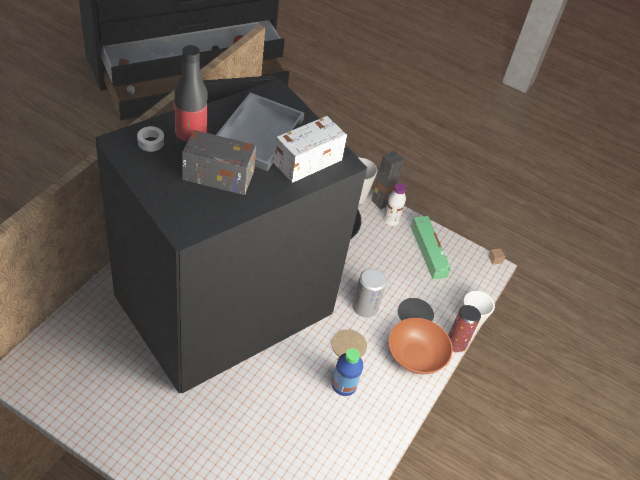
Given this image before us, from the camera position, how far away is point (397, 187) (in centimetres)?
210.9

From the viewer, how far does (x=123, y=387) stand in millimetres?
1778

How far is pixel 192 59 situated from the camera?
1.399 meters

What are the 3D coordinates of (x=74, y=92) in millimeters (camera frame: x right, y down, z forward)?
(-1031, -620, 3353)

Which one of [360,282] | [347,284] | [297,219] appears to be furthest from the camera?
[347,284]

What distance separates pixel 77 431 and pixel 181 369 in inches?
10.07

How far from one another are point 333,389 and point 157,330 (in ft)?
1.398

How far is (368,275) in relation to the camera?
1914 millimetres

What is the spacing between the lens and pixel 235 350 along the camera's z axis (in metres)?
1.797

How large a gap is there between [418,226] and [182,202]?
0.849 m

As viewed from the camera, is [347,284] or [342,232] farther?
[347,284]

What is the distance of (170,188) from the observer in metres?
1.498

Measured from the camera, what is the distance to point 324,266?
1776 mm

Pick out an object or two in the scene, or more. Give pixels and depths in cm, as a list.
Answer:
- coaster (415, 309): 201.3 cm
- bowl (420, 346): 194.3 cm

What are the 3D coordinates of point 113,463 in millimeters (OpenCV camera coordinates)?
(-430, 466, 1662)

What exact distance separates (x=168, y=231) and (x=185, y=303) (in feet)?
0.569

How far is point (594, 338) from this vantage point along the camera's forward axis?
2.852 metres

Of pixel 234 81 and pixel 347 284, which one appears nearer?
pixel 234 81
